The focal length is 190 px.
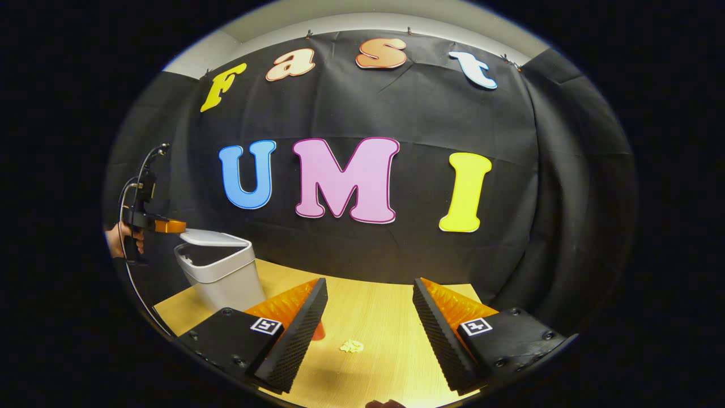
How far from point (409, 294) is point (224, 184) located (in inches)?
37.33

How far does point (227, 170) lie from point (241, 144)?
0.471 feet

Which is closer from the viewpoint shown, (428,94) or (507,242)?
(428,94)

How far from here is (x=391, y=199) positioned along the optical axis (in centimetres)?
57.8

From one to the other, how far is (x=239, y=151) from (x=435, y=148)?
29.69 inches

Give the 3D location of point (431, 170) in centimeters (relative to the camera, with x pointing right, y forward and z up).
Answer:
(21.9, 54.5, 14.1)

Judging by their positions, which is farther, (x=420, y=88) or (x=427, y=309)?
(x=420, y=88)

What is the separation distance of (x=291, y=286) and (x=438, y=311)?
710 millimetres

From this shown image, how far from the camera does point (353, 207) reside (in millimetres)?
602

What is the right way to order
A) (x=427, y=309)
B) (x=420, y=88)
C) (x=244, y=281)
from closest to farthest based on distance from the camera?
(x=427, y=309), (x=244, y=281), (x=420, y=88)

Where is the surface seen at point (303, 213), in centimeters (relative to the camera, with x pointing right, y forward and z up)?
(-22.0, 63.7, -2.1)

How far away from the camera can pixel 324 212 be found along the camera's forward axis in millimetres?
626

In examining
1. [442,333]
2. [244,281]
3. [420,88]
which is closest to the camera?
[442,333]

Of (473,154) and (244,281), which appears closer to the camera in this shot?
(244,281)

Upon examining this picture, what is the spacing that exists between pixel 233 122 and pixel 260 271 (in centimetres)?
78.8

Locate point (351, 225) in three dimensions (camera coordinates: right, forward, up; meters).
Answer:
(-0.043, 0.627, -0.065)

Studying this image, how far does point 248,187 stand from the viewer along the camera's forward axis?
631 mm

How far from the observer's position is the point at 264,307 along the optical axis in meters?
0.086

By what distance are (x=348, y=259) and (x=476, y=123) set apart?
762 mm

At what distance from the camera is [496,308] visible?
22.58 inches

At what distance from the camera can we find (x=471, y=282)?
638 mm

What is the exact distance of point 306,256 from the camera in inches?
28.16

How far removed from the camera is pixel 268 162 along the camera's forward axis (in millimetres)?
596
